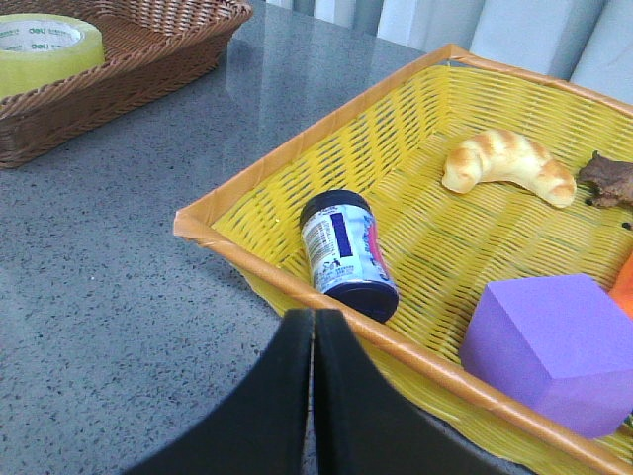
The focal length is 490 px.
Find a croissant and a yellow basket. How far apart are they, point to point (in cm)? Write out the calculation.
Croissant: pixel (496, 155), depth: about 41.3 cm
Yellow basket: pixel (381, 147), depth: about 40.8 cm
Difference in the image plane: about 9.8 cm
Depth difference = 41.3 - 40.8 = 0.5 cm
Total distance = sqrt(difference in the image plane^2 + depth difference^2) = sqrt(9.8^2 + 0.5^2) = 9.8 cm
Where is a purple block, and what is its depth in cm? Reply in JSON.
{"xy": [548, 340], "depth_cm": 22.8}
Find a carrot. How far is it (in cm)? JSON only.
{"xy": [620, 292], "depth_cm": 30.3}
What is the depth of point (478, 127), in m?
0.49
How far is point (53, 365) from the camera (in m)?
0.27
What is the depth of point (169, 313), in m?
0.30
